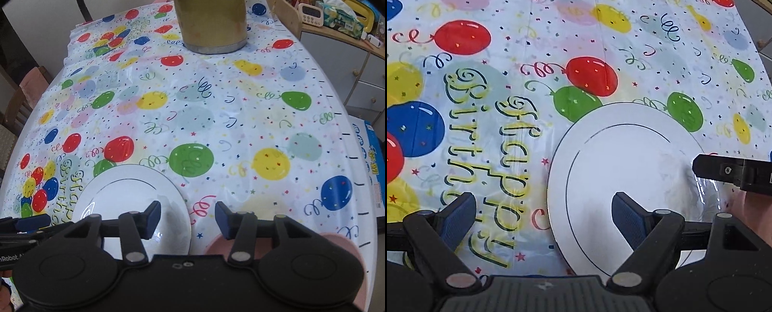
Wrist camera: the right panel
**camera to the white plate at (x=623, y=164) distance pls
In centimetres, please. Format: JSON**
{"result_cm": 21.4}

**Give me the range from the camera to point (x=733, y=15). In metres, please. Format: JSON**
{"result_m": 0.383}

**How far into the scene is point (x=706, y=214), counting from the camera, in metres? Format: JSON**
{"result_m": 0.228}

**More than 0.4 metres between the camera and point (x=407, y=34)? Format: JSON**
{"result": false}

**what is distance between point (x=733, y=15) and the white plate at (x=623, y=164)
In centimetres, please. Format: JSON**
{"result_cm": 37.1}

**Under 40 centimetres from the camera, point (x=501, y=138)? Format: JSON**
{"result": true}

